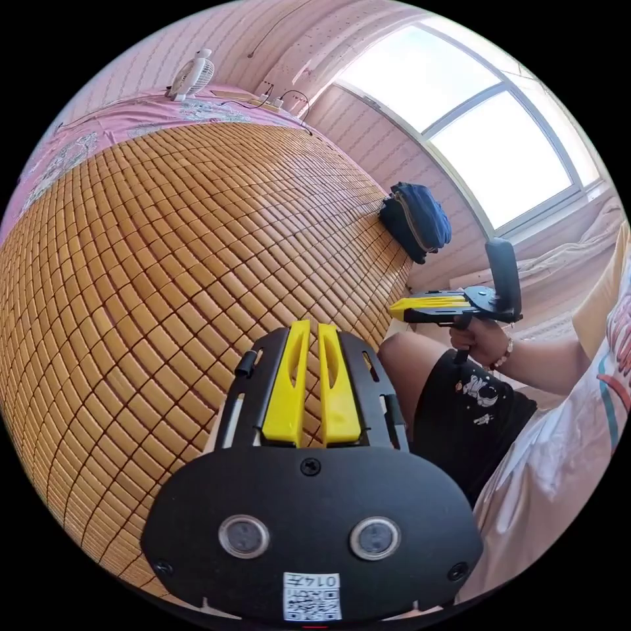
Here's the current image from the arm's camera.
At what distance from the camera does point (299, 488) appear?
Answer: 3.9 cm
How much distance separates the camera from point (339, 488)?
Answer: 4.0 cm
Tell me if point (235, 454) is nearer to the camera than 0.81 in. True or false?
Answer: False
